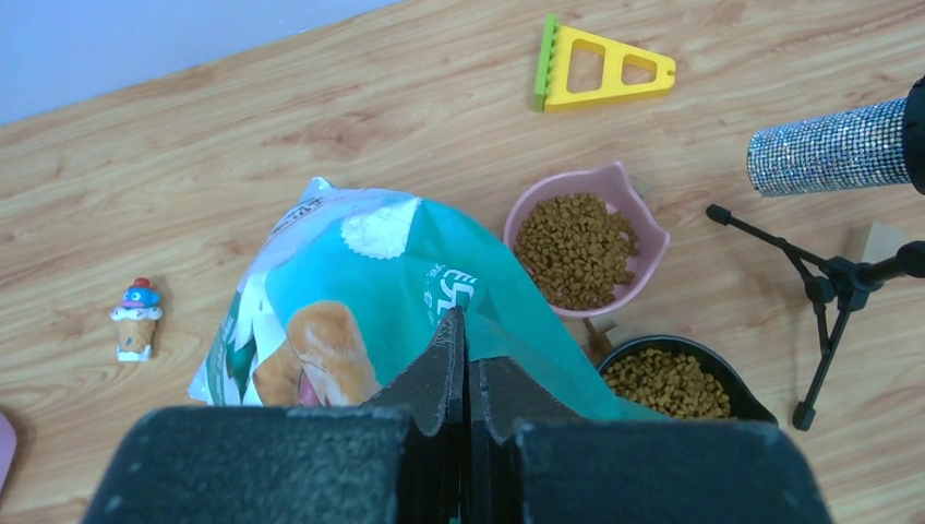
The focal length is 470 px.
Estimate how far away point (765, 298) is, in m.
0.41
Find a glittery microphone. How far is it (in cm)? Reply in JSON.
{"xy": [849, 150], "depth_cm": 21.7}
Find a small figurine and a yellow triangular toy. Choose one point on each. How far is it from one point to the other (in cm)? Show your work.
Small figurine: at (136, 313), depth ~ 43.8 cm
Yellow triangular toy: at (563, 38), depth ~ 48.6 cm
Offset across the image ~ 49.6 cm
Depth offset = 48.6 - 43.8 = 4.8 cm
Distance = sqrt(offset across the image**2 + depth offset**2) = sqrt(49.6**2 + 4.8**2) = 49.8 cm
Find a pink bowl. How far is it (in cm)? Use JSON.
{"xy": [605, 180], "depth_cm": 40.4}
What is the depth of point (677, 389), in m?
0.36
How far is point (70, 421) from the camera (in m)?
0.45
